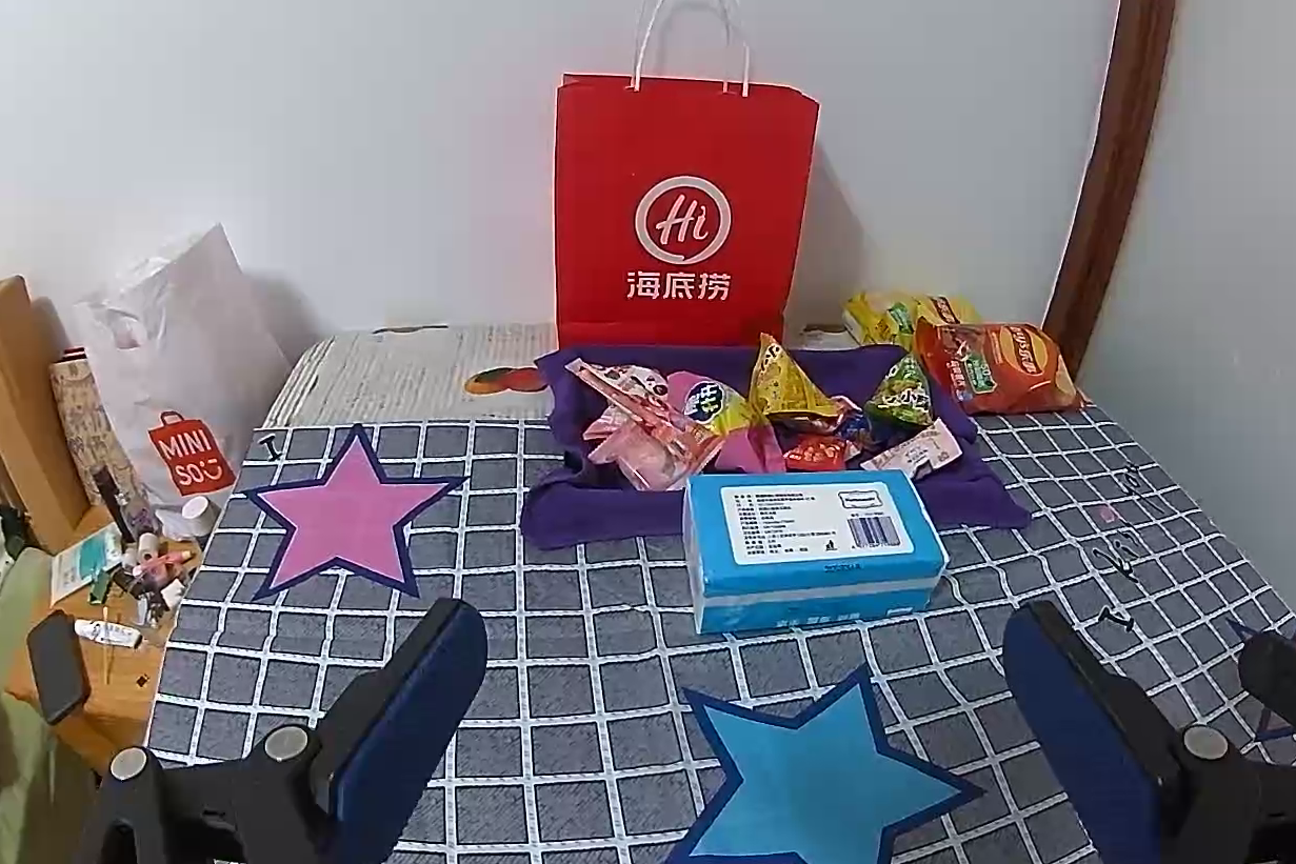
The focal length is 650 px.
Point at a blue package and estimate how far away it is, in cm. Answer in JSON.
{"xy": [788, 549], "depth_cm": 37.8}
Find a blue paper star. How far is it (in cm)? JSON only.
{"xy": [817, 791], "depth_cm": 30.2}
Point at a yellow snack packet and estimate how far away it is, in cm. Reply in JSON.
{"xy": [782, 393], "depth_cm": 53.0}
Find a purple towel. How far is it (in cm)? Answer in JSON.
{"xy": [583, 502], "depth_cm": 42.5}
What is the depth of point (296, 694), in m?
0.287
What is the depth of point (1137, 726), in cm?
7.0
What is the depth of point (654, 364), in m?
0.594
